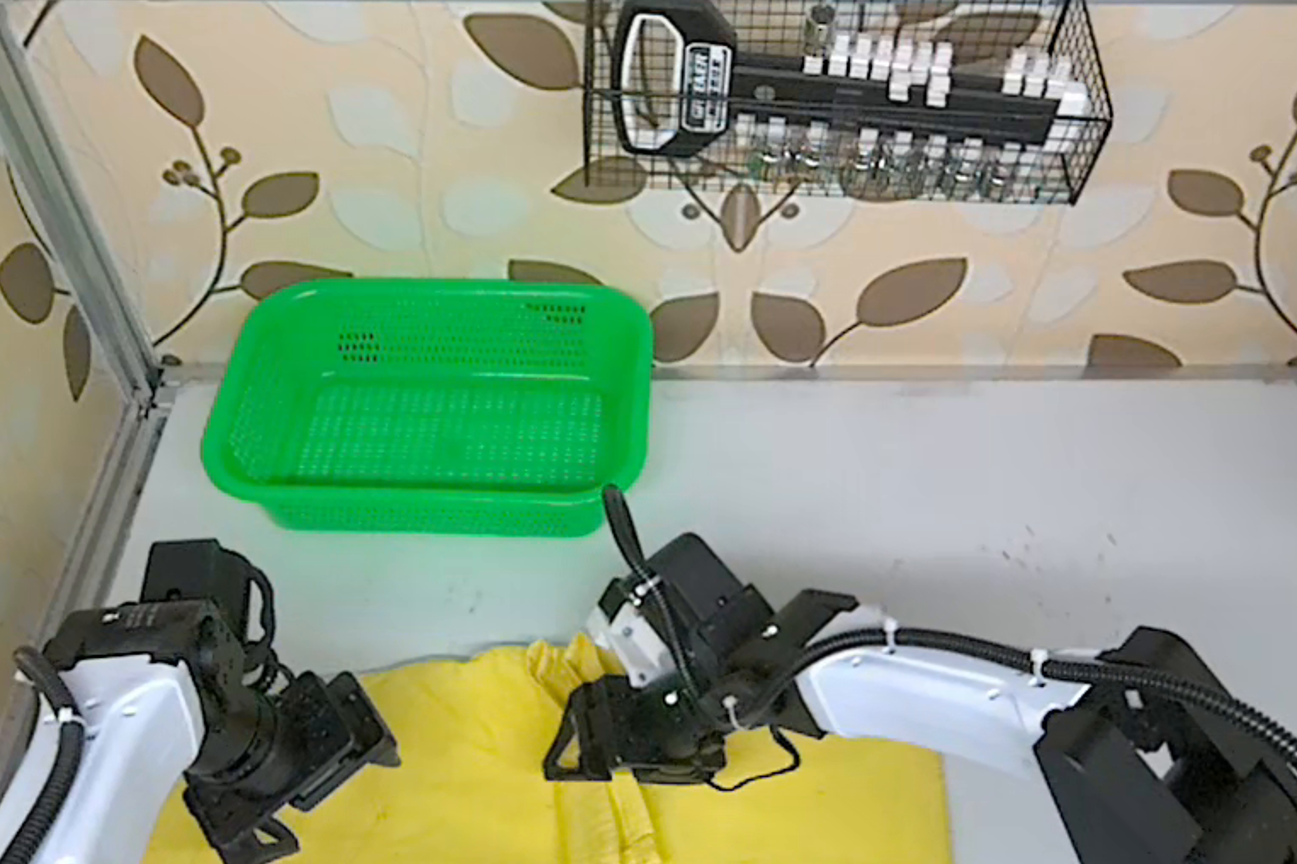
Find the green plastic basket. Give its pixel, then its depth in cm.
(351, 403), 120.5 cm
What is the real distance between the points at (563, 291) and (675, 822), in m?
0.503
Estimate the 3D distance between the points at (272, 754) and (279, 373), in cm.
52.6
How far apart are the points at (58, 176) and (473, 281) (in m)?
0.363
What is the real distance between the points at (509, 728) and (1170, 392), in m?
0.735
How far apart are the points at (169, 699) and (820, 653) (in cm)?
33.2
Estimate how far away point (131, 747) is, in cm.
54.5
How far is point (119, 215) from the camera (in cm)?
113.0
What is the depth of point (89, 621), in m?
0.622
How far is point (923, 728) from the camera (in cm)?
64.7
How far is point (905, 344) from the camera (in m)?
1.241
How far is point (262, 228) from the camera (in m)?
1.132
